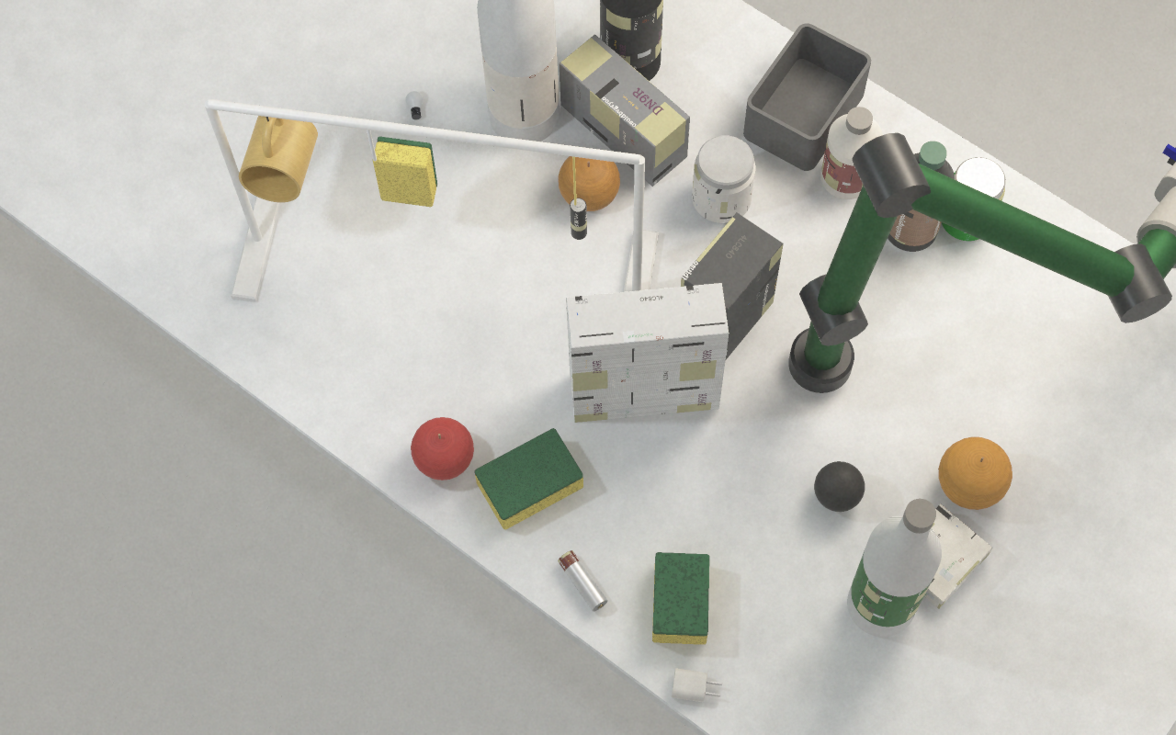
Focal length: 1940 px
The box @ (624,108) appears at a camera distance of 7.5 feet.
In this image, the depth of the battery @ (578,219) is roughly 7.0 feet.
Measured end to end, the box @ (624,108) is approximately 0.6 feet.
